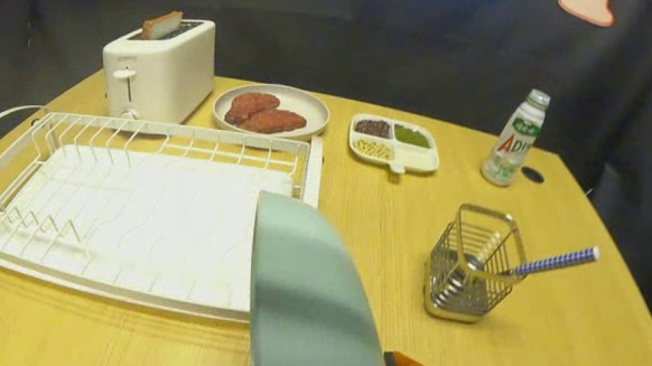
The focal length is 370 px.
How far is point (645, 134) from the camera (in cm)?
74.5
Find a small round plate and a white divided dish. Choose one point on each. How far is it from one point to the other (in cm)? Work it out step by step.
Small round plate: pixel (298, 101), depth ≈ 66.4 cm
White divided dish: pixel (398, 153), depth ≈ 59.5 cm
Difference in the image plane ≈ 22.5 cm
Depth difference = 66.4 - 59.5 = 6.9 cm
Distance = √(difference in the image plane² + depth difference²) = √(22.5² + 6.9²) = 23.5 cm
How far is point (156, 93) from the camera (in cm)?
43.0
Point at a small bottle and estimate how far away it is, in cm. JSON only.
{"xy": [522, 129], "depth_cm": 53.7}
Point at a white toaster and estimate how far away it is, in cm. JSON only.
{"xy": [158, 69], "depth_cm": 40.7}
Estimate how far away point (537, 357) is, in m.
0.33
